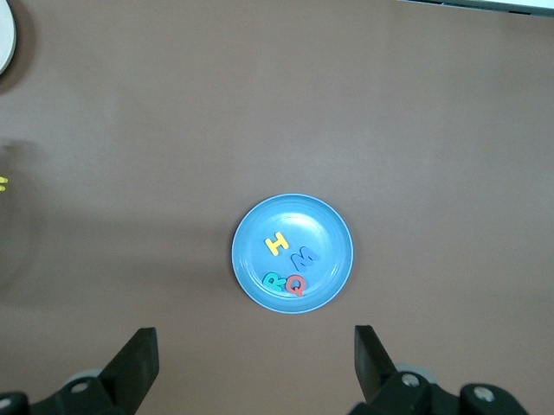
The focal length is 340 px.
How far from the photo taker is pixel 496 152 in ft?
1.871

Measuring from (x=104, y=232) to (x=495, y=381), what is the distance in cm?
72.7

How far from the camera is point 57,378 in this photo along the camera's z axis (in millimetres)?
570

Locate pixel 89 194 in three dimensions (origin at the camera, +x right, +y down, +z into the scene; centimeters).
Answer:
(-31.8, -2.5, 55.9)

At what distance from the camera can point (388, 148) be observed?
1.858 ft

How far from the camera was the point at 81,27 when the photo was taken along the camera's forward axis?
1.806 ft

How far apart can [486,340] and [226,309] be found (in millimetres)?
458

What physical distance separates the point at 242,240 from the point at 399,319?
0.303 meters

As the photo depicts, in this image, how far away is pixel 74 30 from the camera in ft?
1.806

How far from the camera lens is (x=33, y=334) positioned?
0.566m

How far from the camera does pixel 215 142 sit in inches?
22.05

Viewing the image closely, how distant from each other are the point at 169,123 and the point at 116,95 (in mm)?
99

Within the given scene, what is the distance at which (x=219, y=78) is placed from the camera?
0.557m

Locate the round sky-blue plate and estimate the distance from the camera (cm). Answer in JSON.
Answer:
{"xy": [333, 220], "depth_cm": 55.2}

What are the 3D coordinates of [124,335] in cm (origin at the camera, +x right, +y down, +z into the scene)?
(-26.5, 21.8, 56.9)
